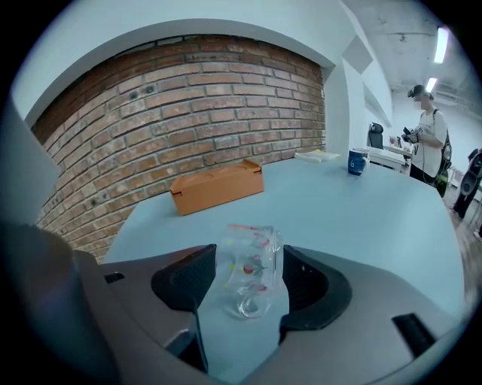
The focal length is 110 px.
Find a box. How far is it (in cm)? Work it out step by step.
Position in the image: (217, 187)
Edges: (172, 198), (261, 172)
Apparent span = sqrt((261 - 172)**2 + (198 - 172)**2) = 93 px
Physical span ~ 23.7 cm
Depth = focal length * physical span / apparent span = 110 * 23.7 / 93 = 28.0 cm
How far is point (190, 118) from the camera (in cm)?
39.0
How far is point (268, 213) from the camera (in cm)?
24.6
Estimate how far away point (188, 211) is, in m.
0.27
